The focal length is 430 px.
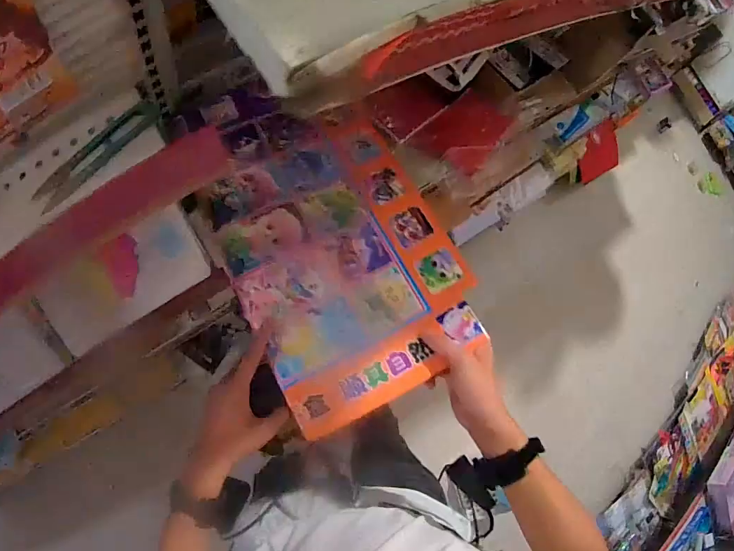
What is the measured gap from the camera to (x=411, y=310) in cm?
48.1

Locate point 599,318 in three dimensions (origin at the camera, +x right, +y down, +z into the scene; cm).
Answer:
(109.4, 21.1, 180.9)

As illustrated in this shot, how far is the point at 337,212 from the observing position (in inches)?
19.78

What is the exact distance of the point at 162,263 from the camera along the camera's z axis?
46.3cm

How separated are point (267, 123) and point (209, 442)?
0.396 metres

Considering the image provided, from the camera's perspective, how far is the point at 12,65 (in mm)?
159

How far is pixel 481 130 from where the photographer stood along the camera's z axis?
0.620 m

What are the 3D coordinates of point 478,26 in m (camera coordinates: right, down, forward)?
(0.056, -0.120, 0.180)

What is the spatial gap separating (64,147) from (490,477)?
474mm

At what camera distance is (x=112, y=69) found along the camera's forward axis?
21.8 centimetres

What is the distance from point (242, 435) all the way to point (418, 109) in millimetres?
495

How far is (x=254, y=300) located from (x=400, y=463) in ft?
2.024

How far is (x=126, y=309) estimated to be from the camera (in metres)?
0.457

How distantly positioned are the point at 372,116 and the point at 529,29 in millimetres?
380

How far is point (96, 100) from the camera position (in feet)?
0.741

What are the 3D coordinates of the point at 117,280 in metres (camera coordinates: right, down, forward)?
(-0.284, 0.008, 0.434)

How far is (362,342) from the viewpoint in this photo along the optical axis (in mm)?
464
